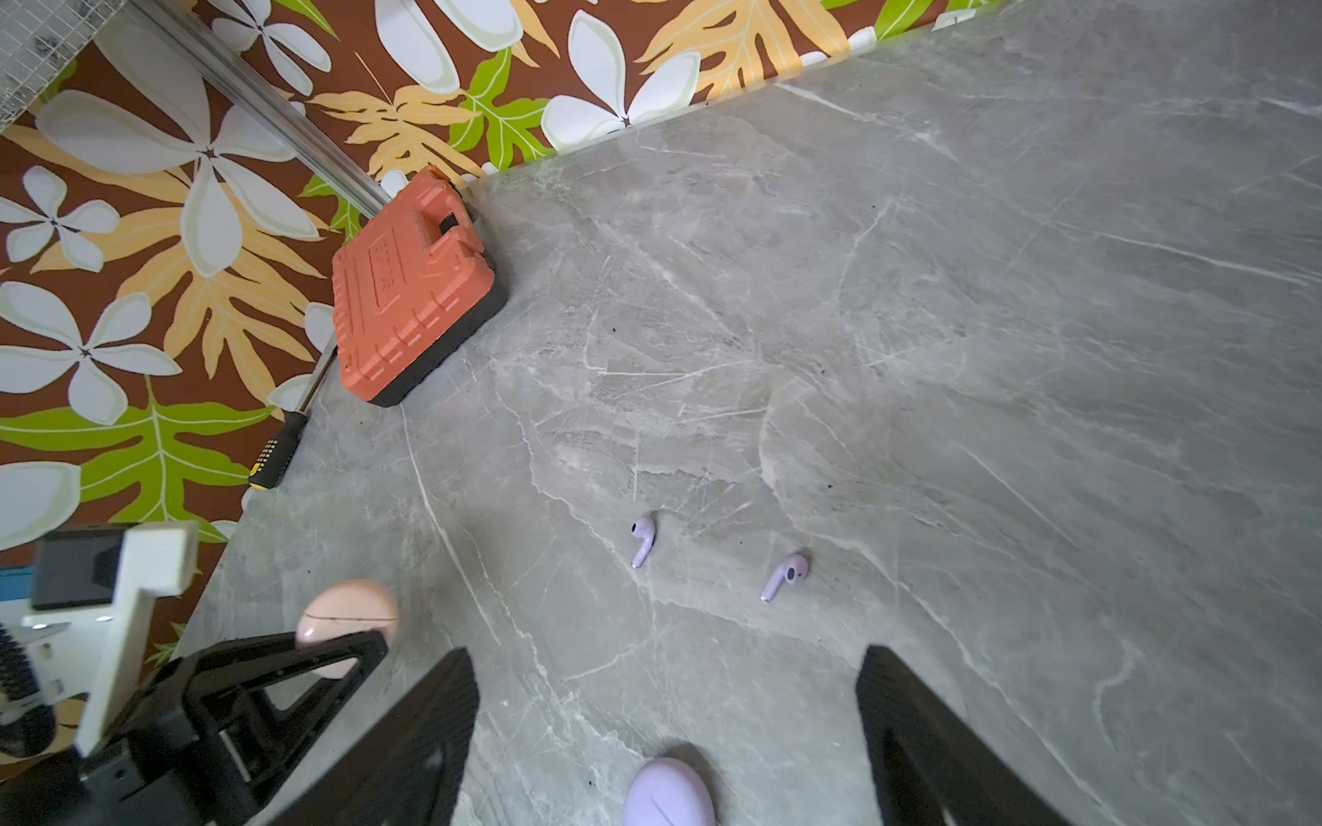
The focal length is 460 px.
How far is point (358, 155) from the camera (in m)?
0.716
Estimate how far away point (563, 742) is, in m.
0.289
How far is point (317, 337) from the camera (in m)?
0.711
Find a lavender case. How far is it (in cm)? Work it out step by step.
Position in the image: (669, 790)
Opposite edges: (627, 790), (709, 790)
Apparent span = 709 - 627 = 82 px
True span: about 4.4 cm
Distance from the camera = focal length * true span / apparent span = 460 * 4.4 / 82 = 24.7 cm
